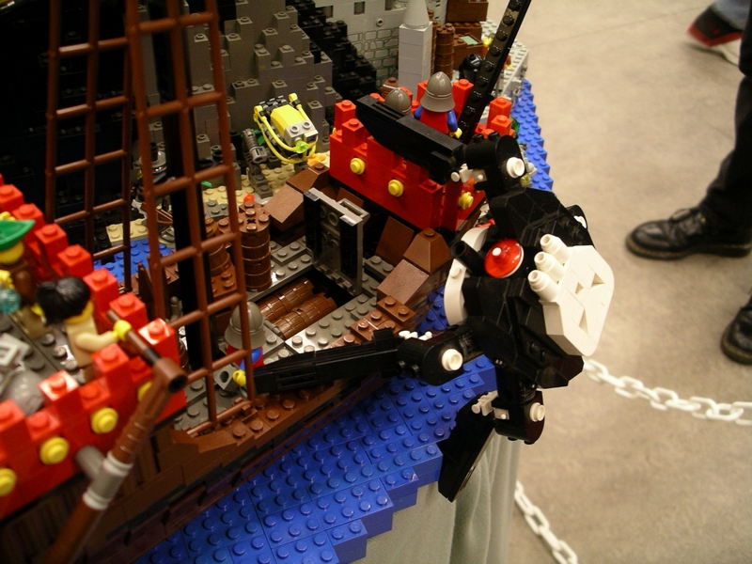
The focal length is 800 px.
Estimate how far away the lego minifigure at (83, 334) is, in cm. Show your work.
Endpoints: (36, 289), (93, 374)
Real size ≈ 3.2 cm
Size in pixels = √((93 - 36)² + (374 - 289)²) = 102 px
Depth = focal length × real size / size in pixels = 800 × 3.2 / 102 = 25.1 cm
